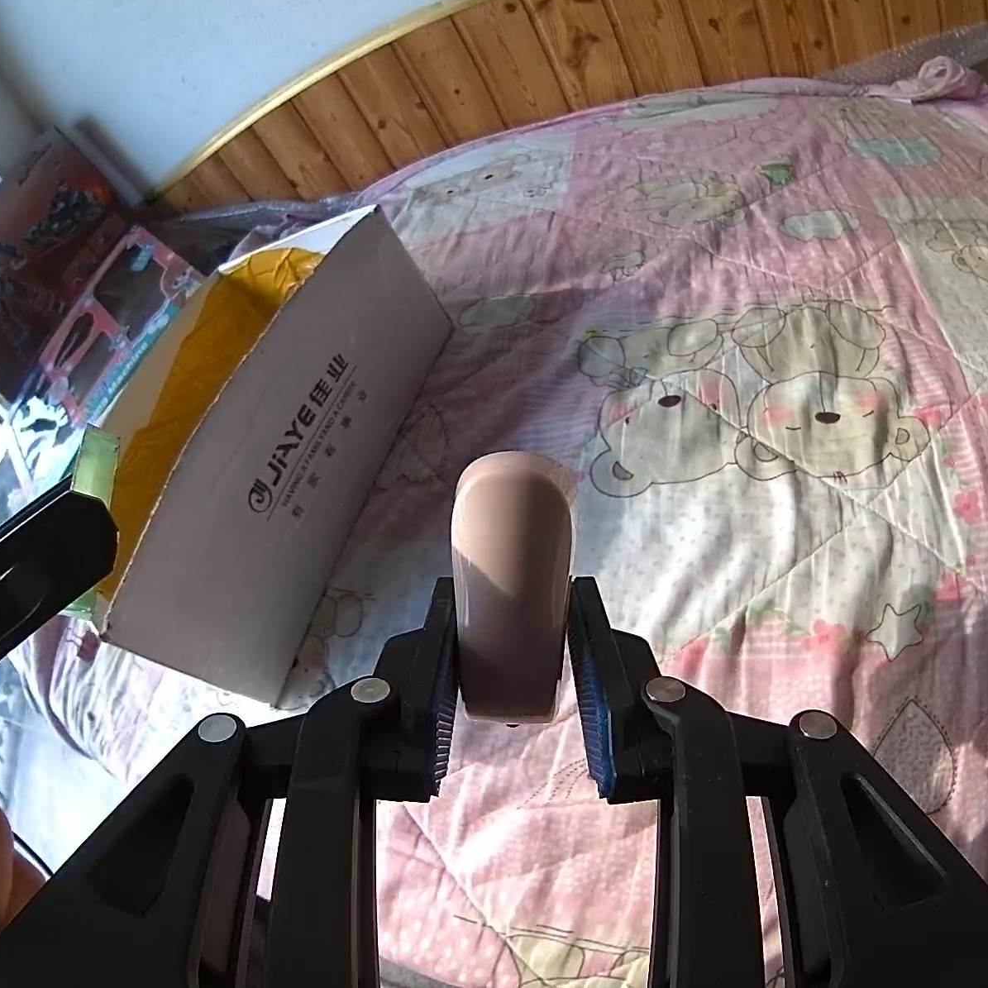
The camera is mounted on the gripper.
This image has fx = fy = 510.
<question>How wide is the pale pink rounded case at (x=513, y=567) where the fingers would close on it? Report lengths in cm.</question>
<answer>2.2 cm</answer>
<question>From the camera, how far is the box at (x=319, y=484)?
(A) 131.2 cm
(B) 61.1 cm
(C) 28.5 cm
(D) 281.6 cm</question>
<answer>(C) 28.5 cm</answer>
